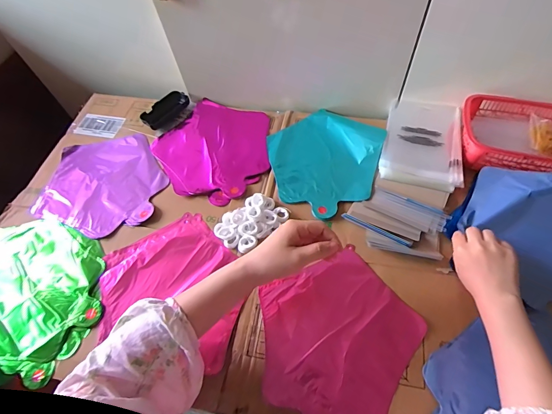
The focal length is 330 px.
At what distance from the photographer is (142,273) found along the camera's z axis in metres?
0.549

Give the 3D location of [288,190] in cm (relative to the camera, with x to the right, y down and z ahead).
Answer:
(2.3, -3.0, 60.8)

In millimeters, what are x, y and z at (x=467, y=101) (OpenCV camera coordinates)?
(361, -199, 613)

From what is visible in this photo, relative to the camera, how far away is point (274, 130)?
705 mm

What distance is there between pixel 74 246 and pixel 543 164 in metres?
0.809

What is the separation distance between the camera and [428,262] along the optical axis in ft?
1.719

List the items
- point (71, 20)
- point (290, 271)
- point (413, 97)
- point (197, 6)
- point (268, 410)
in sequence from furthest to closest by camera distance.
1. point (71, 20)
2. point (413, 97)
3. point (197, 6)
4. point (268, 410)
5. point (290, 271)

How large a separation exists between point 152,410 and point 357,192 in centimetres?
44.0

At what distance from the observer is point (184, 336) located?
1.199 feet

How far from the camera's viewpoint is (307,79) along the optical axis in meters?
0.709

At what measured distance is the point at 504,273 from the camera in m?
0.427

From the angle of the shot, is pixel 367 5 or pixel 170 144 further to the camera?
pixel 170 144

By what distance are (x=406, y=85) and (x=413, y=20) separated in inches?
4.88

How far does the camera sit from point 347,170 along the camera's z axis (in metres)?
0.624

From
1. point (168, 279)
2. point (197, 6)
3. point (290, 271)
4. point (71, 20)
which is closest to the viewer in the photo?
point (290, 271)

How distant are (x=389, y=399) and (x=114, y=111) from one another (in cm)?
79.3

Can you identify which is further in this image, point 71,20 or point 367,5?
point 71,20

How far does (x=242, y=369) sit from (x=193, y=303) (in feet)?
0.534

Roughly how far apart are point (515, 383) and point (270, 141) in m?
0.539

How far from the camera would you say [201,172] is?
0.646 metres

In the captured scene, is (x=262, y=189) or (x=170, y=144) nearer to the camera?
(x=262, y=189)

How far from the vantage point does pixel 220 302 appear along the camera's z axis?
38.7cm

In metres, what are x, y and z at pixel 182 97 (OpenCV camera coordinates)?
(-0.212, -0.248, 0.751)
